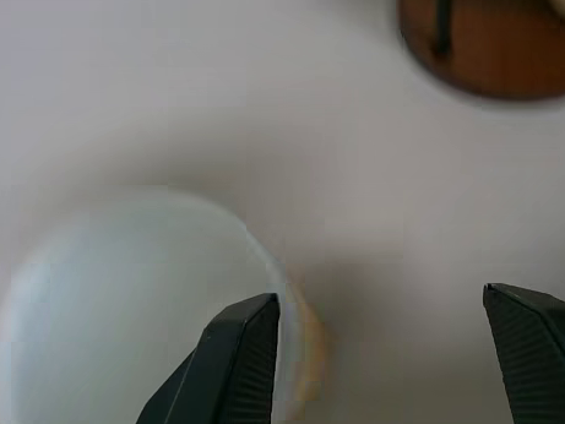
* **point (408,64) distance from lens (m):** 0.192
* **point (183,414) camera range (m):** 0.064
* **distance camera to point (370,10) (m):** 0.201
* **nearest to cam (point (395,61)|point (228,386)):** point (228,386)
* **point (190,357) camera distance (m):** 0.075
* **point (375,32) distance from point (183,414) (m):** 0.175
